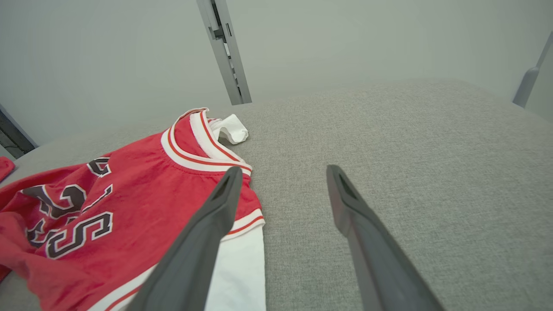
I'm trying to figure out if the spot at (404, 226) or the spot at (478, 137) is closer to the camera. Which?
spot at (404, 226)
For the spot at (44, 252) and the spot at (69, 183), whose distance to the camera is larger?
spot at (69, 183)
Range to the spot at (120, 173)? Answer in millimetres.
233
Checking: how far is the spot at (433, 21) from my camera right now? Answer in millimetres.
589
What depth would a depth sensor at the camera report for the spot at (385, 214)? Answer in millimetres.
185
